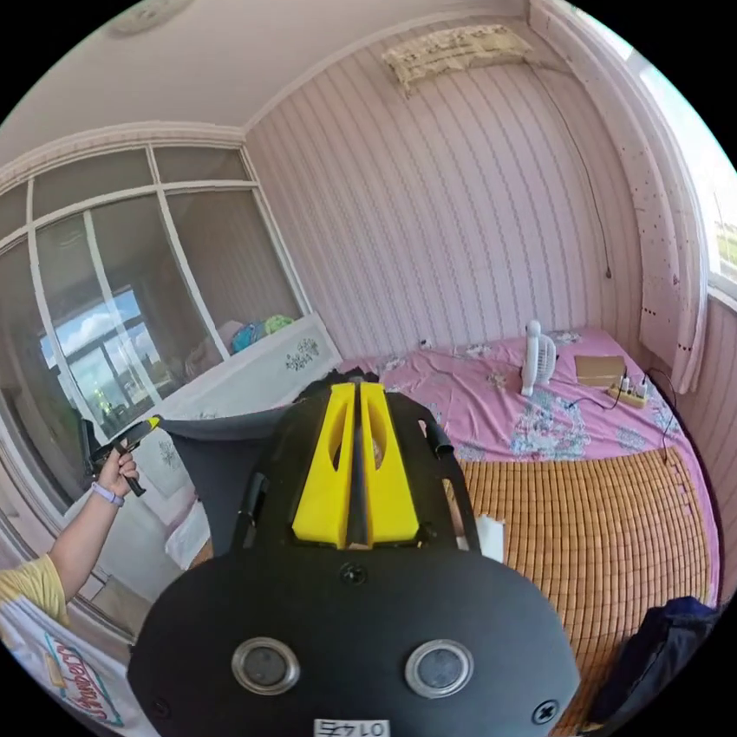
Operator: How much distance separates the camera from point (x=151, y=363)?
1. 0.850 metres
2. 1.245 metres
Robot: 2.
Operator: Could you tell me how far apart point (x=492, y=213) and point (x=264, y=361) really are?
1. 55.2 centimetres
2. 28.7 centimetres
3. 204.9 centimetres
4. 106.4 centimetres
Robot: 3.
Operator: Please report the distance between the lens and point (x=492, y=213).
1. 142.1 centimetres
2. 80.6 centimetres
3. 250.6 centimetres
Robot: 1.
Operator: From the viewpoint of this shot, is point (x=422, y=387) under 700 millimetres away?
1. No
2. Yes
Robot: 1.
